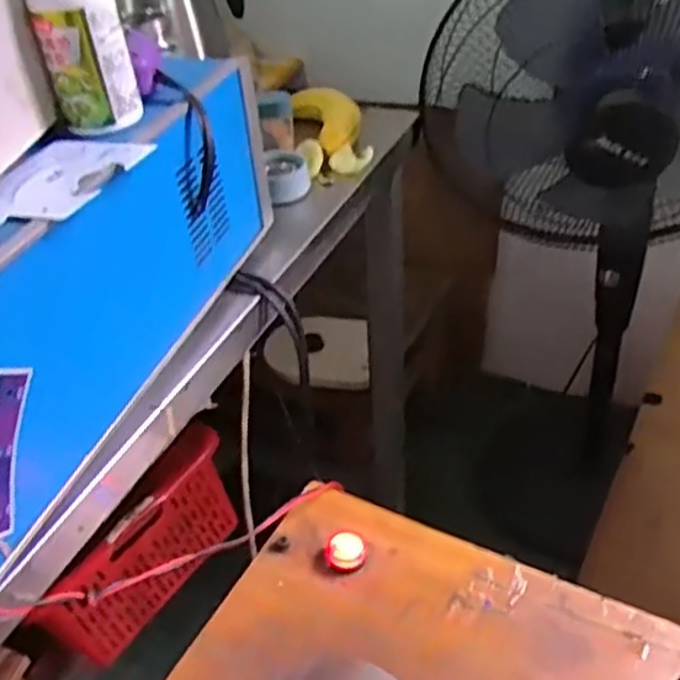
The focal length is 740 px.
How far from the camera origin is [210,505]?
1065 mm

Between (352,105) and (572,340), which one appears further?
(572,340)

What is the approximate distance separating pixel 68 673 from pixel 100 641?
14.5cm

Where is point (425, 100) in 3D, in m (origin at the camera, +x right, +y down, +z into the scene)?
(0.095, -0.267, 0.855)

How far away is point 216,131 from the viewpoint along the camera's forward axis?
1.786 feet

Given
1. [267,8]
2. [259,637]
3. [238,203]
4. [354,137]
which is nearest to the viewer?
[259,637]

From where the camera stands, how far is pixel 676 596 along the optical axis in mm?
966

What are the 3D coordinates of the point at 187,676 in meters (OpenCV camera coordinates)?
(-0.097, 0.214, 0.458)

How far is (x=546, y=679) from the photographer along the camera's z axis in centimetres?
45.6

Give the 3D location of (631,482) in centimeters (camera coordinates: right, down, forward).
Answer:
(40.4, 19.9, 104.2)

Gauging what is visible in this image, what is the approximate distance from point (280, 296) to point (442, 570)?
0.265 m

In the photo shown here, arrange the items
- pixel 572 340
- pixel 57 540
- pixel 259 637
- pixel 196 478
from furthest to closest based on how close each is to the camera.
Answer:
pixel 572 340 > pixel 196 478 > pixel 259 637 > pixel 57 540

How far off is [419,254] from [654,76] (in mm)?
550

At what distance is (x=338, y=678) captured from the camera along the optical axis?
0.417m

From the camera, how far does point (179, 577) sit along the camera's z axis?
1.047 m

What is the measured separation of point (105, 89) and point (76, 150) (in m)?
0.049

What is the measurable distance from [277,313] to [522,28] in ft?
1.533

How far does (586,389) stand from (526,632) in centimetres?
86.8

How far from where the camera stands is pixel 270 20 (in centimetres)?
133.7

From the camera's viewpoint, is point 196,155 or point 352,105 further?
point 352,105

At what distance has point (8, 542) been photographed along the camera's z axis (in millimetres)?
375

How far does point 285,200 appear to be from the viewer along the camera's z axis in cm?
70.4

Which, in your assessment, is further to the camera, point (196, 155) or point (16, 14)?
point (196, 155)
